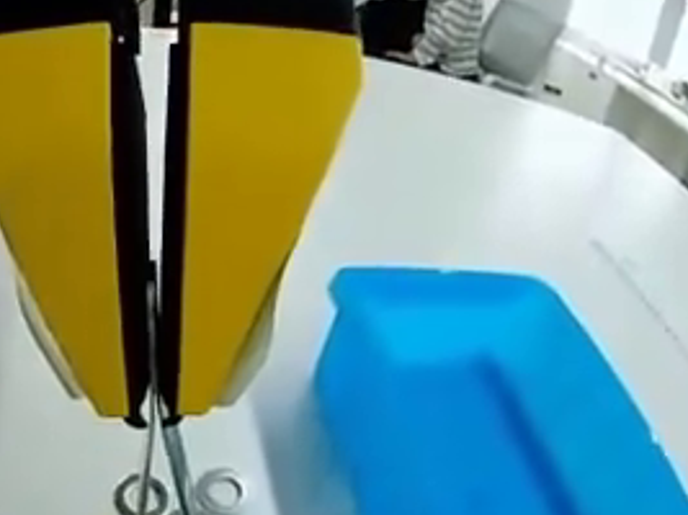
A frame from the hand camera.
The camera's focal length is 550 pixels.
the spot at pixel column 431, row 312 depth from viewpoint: 23.6 cm.
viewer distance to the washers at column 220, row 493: 17.0 cm.
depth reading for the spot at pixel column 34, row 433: 16.0 cm.
